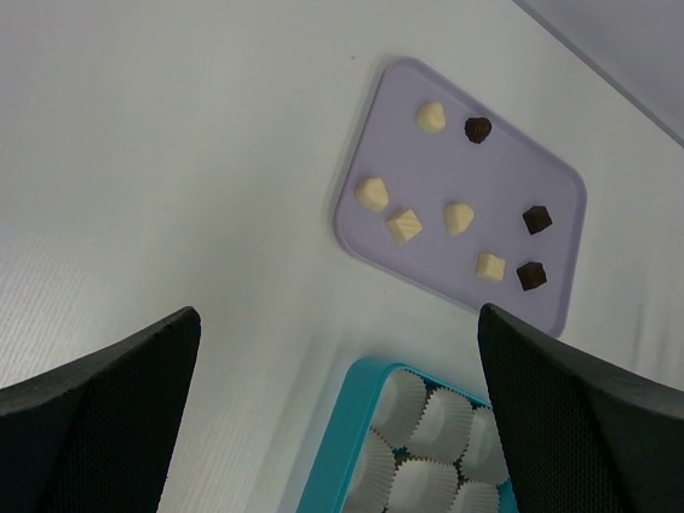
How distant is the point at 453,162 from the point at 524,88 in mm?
161

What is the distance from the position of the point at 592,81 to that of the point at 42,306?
2.249 feet

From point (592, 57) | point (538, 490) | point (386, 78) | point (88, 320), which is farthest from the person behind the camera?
point (592, 57)

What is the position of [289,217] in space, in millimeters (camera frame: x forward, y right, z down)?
(412, -45, -34)

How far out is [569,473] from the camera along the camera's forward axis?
89mm

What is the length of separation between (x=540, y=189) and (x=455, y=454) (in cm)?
31.8

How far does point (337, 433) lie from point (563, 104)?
0.494 meters

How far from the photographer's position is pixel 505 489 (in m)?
0.447

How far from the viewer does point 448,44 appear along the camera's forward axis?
52.1cm

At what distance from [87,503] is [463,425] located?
40.1 centimetres

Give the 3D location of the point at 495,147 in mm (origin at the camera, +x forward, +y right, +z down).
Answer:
(533, 173, -124)

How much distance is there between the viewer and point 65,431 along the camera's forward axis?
3.12 inches

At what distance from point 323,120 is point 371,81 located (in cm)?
7.2

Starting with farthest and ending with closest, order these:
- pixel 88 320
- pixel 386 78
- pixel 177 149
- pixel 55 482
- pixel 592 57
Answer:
pixel 592 57, pixel 386 78, pixel 177 149, pixel 88 320, pixel 55 482

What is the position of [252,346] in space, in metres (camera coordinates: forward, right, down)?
(0.385, -0.073, 0.073)

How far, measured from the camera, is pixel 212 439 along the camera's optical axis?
362 mm

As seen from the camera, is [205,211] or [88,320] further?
[205,211]

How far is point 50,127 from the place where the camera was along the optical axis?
13.23 inches

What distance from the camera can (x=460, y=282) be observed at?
19.19 inches

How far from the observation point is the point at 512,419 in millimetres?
119

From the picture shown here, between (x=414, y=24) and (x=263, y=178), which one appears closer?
(x=263, y=178)

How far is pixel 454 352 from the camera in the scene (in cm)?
47.7

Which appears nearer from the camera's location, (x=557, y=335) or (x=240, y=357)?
(x=240, y=357)
